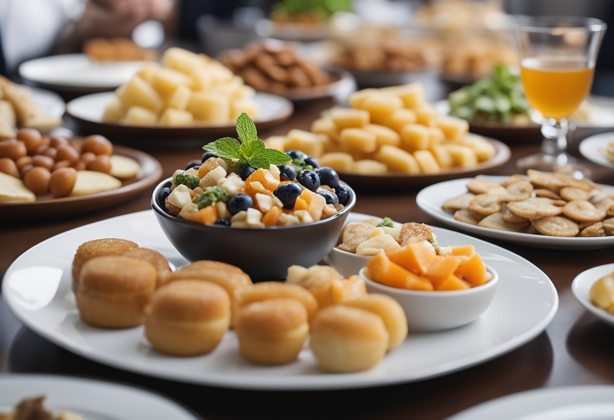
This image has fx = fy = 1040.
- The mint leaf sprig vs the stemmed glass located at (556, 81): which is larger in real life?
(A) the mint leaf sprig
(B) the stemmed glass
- B
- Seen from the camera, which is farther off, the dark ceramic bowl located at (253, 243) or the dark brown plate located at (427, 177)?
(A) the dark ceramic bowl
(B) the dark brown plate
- B
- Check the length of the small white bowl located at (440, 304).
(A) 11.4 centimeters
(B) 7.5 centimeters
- B
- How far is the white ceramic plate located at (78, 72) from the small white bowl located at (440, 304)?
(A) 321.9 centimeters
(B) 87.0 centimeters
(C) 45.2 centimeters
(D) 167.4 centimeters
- B
